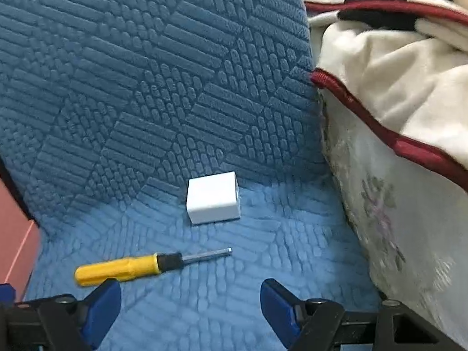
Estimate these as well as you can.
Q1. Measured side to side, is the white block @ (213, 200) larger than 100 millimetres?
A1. nope

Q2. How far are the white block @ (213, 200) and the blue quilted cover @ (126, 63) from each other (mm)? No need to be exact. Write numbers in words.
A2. one hundred sixty-two millimetres

